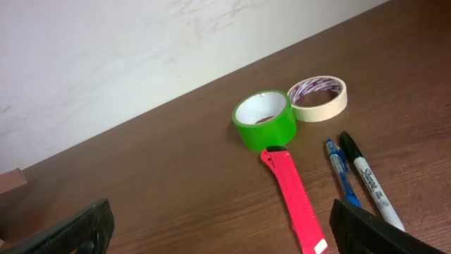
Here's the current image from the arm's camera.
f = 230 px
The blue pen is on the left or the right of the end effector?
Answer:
Right.
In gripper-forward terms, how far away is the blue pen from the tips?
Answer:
Around 16.9 centimetres.
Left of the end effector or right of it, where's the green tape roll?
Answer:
Right.
